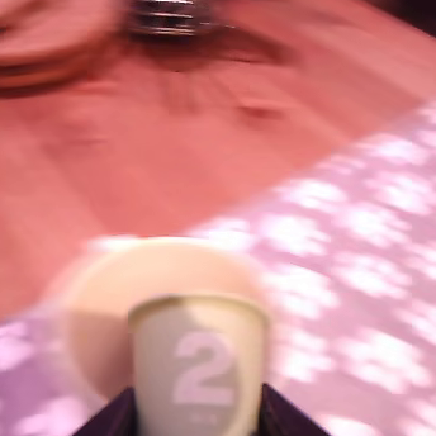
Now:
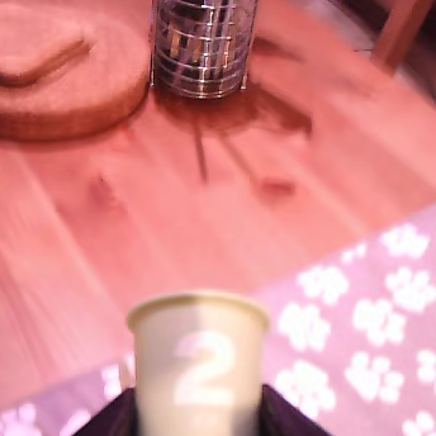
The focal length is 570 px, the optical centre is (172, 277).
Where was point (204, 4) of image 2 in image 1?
out of view
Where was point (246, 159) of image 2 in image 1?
[226, 89]
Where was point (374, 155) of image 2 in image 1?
[355, 76]
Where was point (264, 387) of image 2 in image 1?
on the gripper
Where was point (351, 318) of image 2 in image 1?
[343, 219]
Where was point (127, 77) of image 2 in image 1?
[99, 21]
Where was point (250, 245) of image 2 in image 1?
[235, 164]
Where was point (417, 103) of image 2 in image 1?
[395, 29]
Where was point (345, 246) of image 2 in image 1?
[332, 157]
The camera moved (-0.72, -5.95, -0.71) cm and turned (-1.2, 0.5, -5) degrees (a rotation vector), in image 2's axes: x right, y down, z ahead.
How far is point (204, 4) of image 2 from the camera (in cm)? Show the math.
Same point in image 1: out of view, so can't triangulate
Depth by eye ≈ 44.6 cm
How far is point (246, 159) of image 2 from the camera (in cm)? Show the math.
Same point in image 1: (226, 89)
Lens distortion: small
Without the rotation = (226, 89) rotated by (1.2, -0.5, 5) degrees = (238, 81)
Shift in y = 81 − 159 = -78 px
Pixels from centre = 81 − 277 = -196 px
Depth = (focal length × move down − pixels from centre × move ahead) / shift = (570 × (-5.95) − (-196) × (-0.71)) / (-78) = (-3391.5 − 139.16) / (-78) = -3530.66 / (-78) = 45.3 cm
